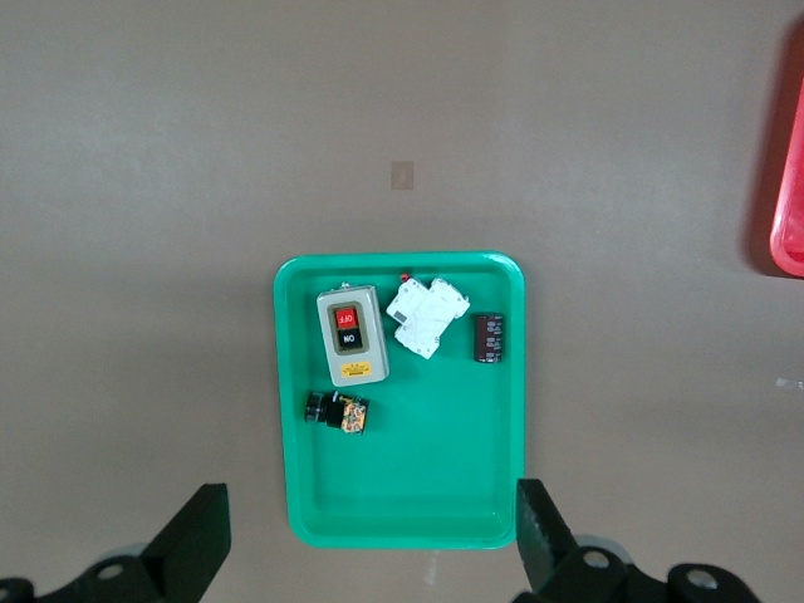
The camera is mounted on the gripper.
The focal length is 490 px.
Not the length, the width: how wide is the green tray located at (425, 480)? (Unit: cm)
26.0 centimetres
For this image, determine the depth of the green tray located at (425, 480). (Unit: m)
0.559 metres
